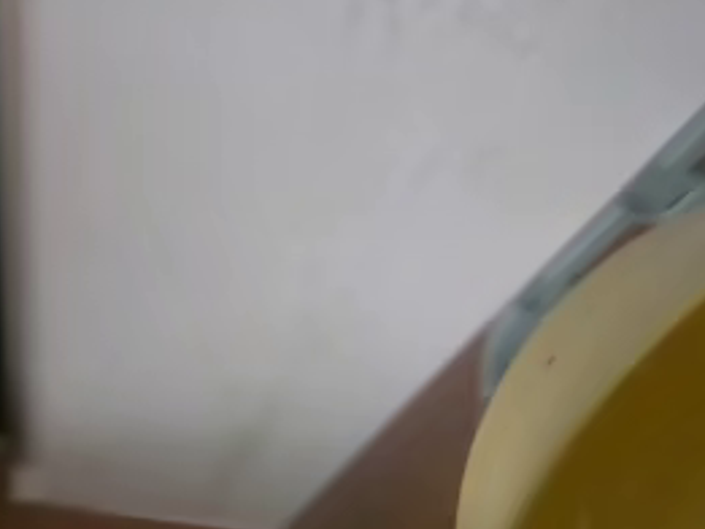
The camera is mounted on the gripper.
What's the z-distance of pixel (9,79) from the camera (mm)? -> approximately 522 millimetres
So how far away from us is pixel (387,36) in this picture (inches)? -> approximately 17.7 inches
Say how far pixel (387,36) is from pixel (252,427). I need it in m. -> approximately 0.592 metres
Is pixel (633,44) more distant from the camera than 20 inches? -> no
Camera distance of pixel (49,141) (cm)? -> approximately 56.7 centimetres
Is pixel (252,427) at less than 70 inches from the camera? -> yes
